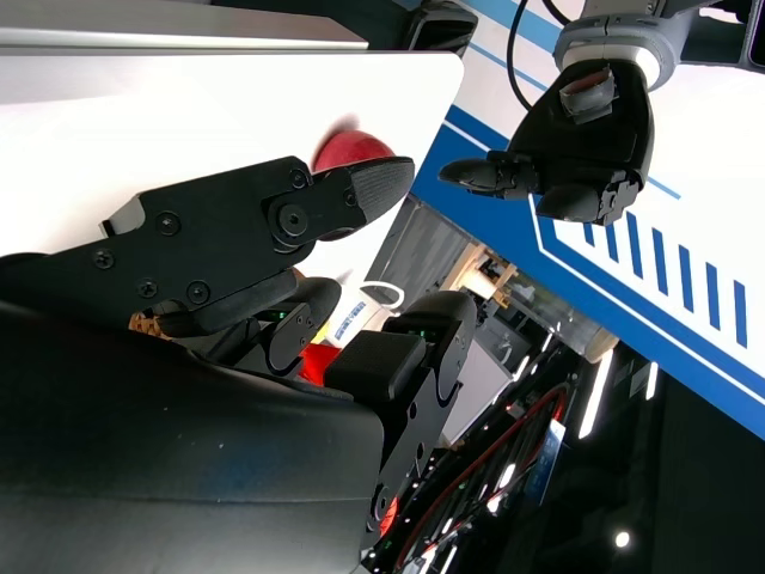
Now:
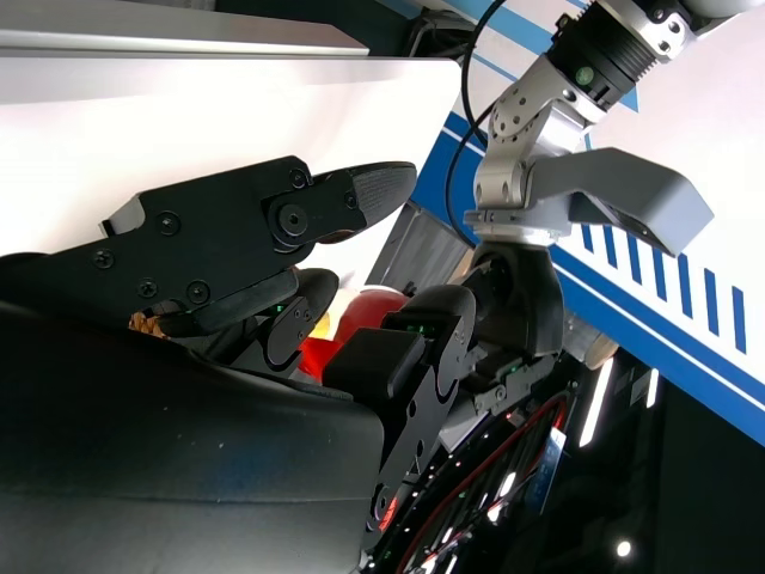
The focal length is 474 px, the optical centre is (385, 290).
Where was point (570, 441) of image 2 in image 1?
[570, 433]
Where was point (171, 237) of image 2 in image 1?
on the gripper
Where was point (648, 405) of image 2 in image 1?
[647, 398]
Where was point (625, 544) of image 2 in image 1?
[624, 535]
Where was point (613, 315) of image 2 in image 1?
[614, 308]
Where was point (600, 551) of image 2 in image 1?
[599, 541]
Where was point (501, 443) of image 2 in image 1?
[501, 434]
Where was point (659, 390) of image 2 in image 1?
[658, 382]
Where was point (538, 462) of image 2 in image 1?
[538, 453]
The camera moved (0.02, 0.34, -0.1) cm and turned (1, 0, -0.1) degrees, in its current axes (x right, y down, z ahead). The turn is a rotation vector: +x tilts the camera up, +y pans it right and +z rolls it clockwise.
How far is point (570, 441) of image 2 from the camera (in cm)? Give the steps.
Same point in image 1: (570, 433)
Lens distortion: small
With the camera's turn undone = (570, 433) rotated by (-1, 0, 0.1) degrees = (571, 442)
Parallax in x = 571 - 570 = 1 px, too small to triangulate
Depth ≈ 395.9 cm
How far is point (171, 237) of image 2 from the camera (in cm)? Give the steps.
Same point in image 1: it moves with the camera, so can't triangulate
Depth ≈ 7.4 cm
